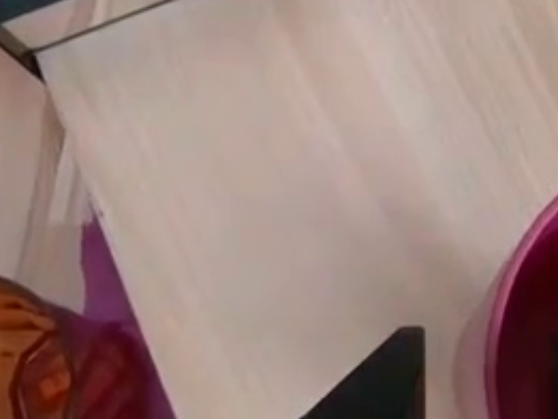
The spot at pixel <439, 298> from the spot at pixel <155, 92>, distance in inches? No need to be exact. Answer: 5 in
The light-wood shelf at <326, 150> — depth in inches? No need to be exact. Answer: 10 in
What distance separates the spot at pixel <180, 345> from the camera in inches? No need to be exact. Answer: 9 in
